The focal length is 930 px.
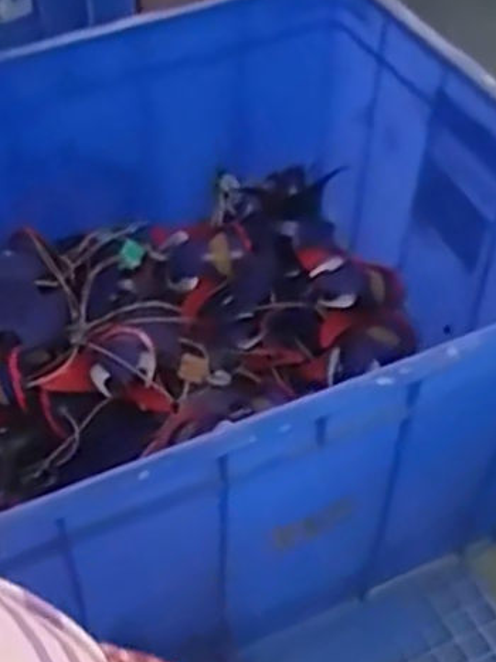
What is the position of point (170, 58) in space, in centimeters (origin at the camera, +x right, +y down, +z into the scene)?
(-7.6, -25.9, 90.8)

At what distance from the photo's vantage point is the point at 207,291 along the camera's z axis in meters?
0.933

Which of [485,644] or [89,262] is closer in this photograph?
[485,644]

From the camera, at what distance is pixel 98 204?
1066mm

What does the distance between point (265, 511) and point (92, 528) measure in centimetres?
13.2

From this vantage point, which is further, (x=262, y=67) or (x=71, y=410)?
(x=262, y=67)

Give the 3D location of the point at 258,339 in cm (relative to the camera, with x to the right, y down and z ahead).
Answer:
(1.0, 1.0, 96.2)

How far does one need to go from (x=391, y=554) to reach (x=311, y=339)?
255mm

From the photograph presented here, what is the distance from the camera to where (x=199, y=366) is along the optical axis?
2.849 ft

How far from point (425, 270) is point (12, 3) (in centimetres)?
65.3

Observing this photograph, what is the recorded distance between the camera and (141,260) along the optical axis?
3.117 ft

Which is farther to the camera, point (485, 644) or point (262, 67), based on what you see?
point (262, 67)

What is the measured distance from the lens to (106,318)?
90.7 centimetres

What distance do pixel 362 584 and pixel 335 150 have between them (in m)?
0.455

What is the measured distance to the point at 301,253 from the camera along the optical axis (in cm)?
99.8

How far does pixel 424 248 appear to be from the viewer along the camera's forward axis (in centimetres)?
96.6

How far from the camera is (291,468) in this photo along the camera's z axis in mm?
612

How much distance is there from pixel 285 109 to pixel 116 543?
59.7 cm

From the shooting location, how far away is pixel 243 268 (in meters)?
0.981

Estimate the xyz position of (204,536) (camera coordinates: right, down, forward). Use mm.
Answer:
(-30, 140, 628)

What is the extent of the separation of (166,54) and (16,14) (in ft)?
1.429
